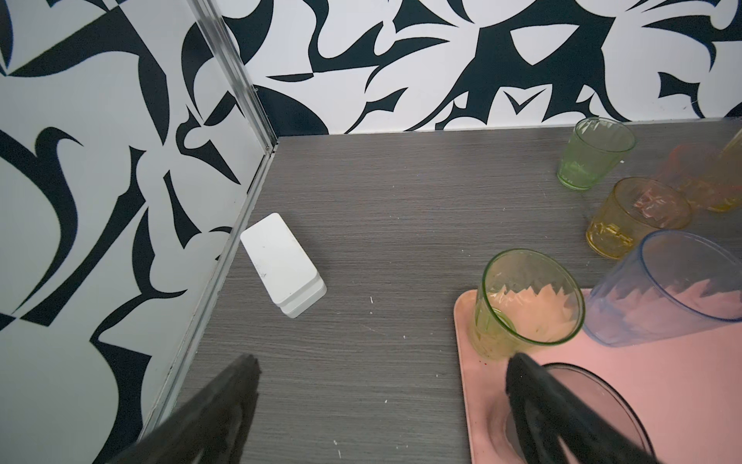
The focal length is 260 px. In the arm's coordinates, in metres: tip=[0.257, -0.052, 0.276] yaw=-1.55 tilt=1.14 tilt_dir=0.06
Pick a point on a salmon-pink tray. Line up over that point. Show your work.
Salmon-pink tray: at (676, 377)
Spot straight below the gripper: (397, 421)
Gap right in the picture ≈ 0.327 m
Gap up in the picture ≈ 0.033 m
Picture right, in the arm's axes = (cos(yaw), sin(yaw)) = (cos(-1.55), sin(-1.55)) = (0.021, -1.000)
Picture up, in the arm's axes = (-sin(yaw), cos(yaw)) = (1.000, 0.021)
Move = gap right × picture right + gap up × picture up = 0.327 × (0.021, -1.000) + 0.033 × (1.000, 0.021) = (0.040, -0.326) m
Goal = tip + move = (0.257, -0.052) + (0.040, -0.326) = (0.297, -0.378) m
Length of the move = √(0.040² + (-0.326)²) = 0.328 m
Lined up before moving (within 0.02 m)? 0.328 ≥ 0.02, so no
